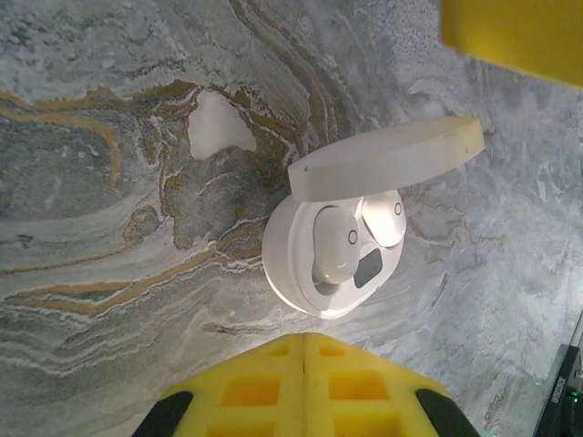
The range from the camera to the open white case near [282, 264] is 10 cm.
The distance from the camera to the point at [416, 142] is 8 cm.
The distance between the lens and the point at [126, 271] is 8 cm.
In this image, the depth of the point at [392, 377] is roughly 7 cm.
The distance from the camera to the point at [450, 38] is 7 cm.
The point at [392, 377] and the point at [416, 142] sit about 5 cm from each other.
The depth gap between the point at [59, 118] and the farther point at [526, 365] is 23 cm.
